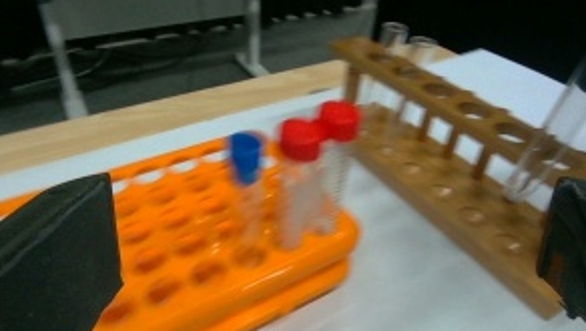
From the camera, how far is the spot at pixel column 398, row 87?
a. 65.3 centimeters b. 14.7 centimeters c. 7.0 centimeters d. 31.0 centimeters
d
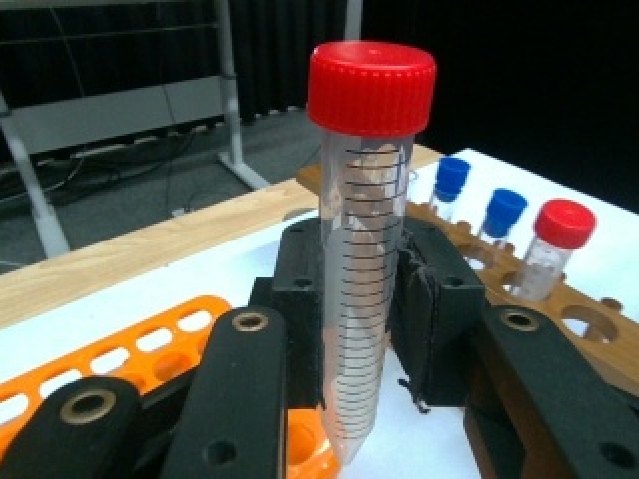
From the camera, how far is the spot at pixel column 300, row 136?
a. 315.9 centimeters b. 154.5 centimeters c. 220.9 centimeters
c
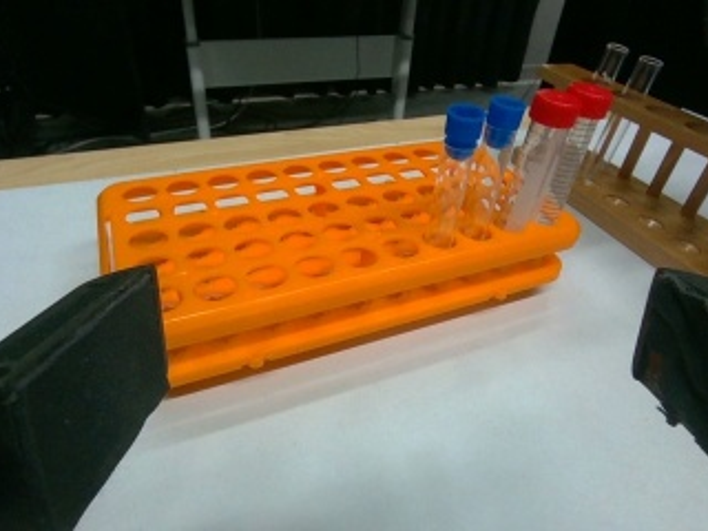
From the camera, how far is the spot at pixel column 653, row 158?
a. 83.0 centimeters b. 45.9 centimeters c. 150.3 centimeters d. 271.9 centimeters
b
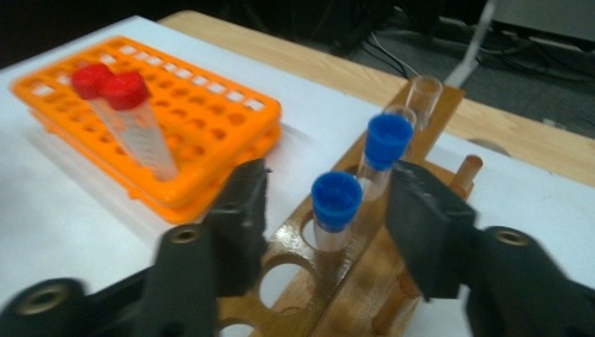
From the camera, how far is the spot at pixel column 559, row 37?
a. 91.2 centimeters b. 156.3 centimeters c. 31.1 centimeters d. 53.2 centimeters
b
